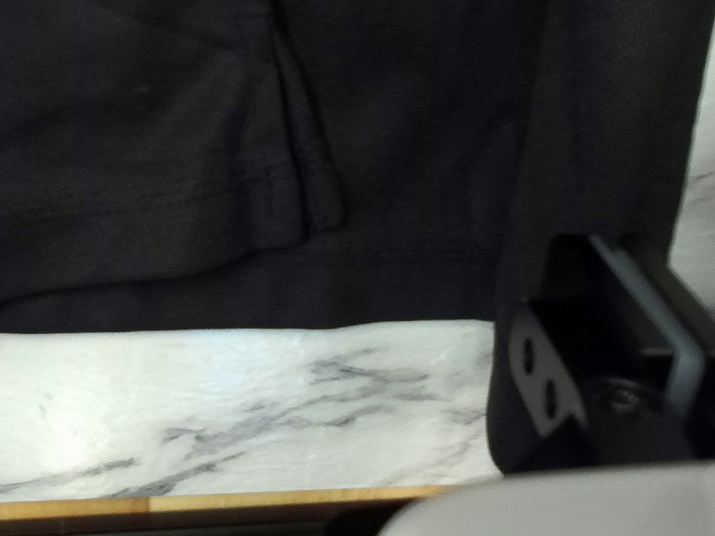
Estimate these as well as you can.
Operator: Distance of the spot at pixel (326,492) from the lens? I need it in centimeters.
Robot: 27.3 centimeters
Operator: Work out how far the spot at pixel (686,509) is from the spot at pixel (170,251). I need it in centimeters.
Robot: 15.2 centimeters
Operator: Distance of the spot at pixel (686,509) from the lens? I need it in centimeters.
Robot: 8.0 centimeters
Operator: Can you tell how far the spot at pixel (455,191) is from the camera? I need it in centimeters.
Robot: 22.8 centimeters
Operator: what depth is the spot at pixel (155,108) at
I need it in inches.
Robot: 7.8 inches
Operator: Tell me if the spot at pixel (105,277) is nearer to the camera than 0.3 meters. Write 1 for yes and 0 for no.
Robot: 1
